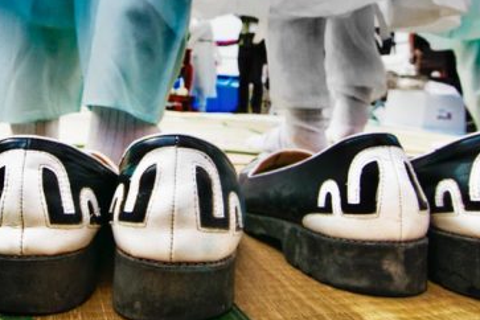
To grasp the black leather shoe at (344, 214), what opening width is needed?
about 10.2 cm

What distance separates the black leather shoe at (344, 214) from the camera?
about 32.8 cm

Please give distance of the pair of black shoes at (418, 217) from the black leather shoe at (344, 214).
about 4.4 cm

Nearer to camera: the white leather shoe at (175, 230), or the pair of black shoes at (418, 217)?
the white leather shoe

